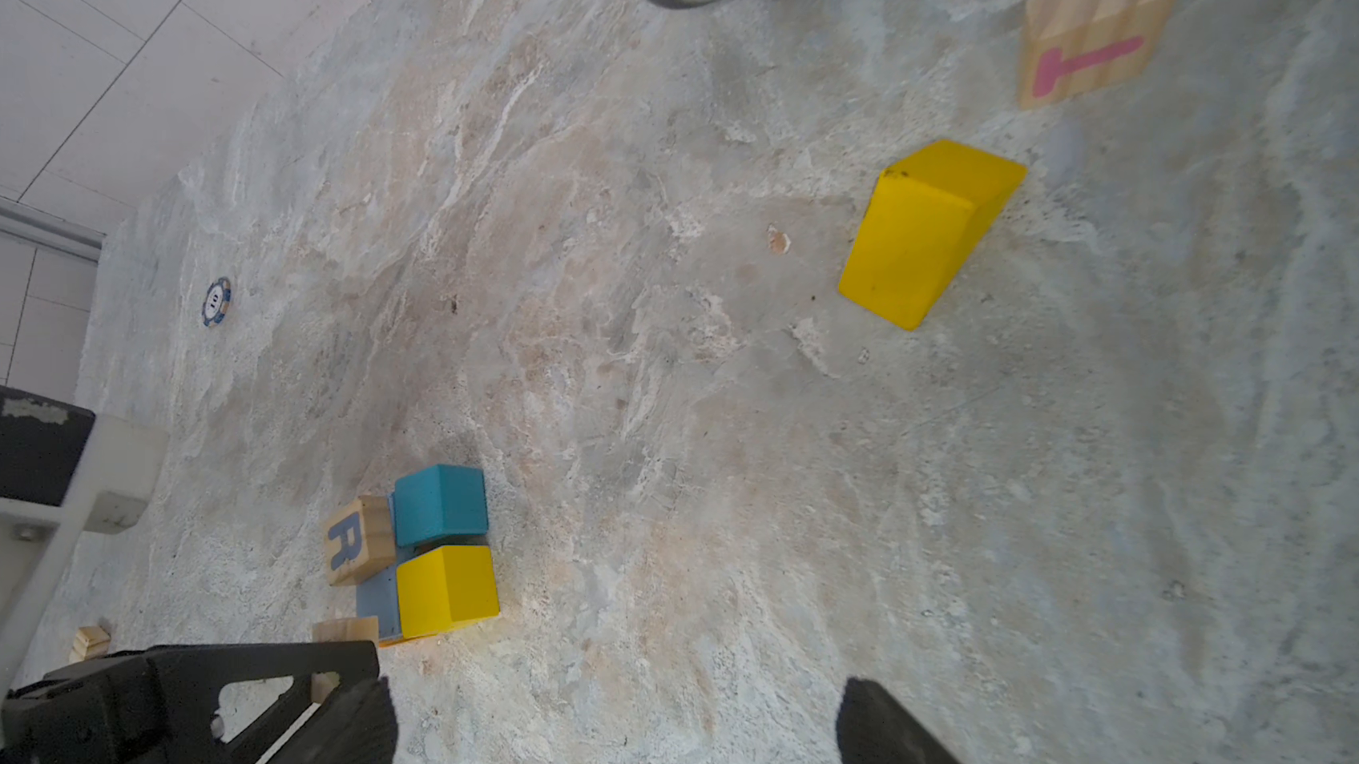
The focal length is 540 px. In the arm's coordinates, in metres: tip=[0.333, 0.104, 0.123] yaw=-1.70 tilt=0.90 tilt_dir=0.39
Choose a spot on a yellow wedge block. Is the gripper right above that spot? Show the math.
Yellow wedge block: at (923, 235)
Spot straight below the gripper: (778, 642)
Offset right in the image ≈ 0.061 m
Offset up in the image ≈ 0.113 m
Image right, in the arm's axes = (cos(yaw), sin(yaw)) = (cos(-1.70), sin(-1.70)) = (-0.129, -0.992)
Image up, in the arm's axes = (-sin(yaw), cos(yaw)) = (0.992, -0.129)
Move = offset right * image right + offset up * image up = 0.061 * (-0.129, -0.992) + 0.113 * (0.992, -0.129) = (0.104, -0.075) m
New position = tip + move = (0.333, 0.104) + (0.104, -0.075) = (0.437, 0.029) m
Distance to move = sqrt(0.104^2 + (-0.075)^2) = 0.128 m
Lined up (within 0.02 m)? 0.128 >= 0.02, so no
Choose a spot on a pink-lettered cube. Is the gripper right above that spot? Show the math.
Pink-lettered cube: at (1095, 31)
Spot straight below the gripper: (778, 642)
Offset right in the image ≈ 0.109 m
Offset up in the image ≈ 0.154 m
Image right, in the arm's axes = (cos(yaw), sin(yaw)) = (cos(-1.70), sin(-1.70)) = (-0.129, -0.992)
Image up, in the arm's axes = (-sin(yaw), cos(yaw)) = (0.992, -0.129)
Move = offset right * image right + offset up * image up = 0.109 * (-0.129, -0.992) + 0.154 * (0.992, -0.129) = (0.139, -0.128) m
New position = tip + move = (0.333, 0.104) + (0.139, -0.128) = (0.472, -0.024) m
Distance to move = sqrt(0.139^2 + (-0.128)^2) = 0.189 m
Lined up (within 0.02 m)? 0.189 >= 0.02, so no
